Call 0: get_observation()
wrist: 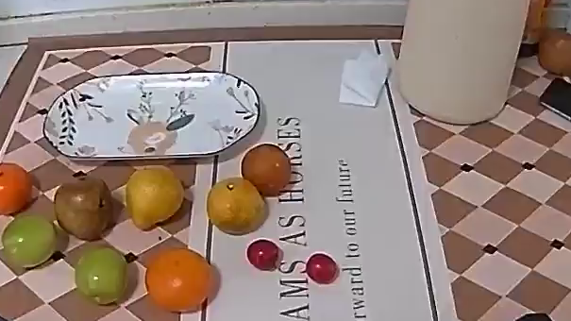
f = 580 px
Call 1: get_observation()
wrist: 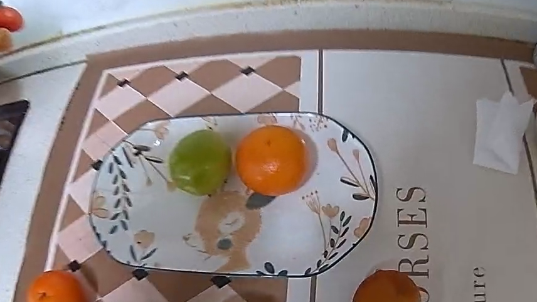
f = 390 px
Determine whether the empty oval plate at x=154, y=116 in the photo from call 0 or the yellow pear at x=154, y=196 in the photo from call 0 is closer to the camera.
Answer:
The yellow pear
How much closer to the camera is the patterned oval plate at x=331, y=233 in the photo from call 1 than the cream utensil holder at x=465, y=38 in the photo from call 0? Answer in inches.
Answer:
12.1in
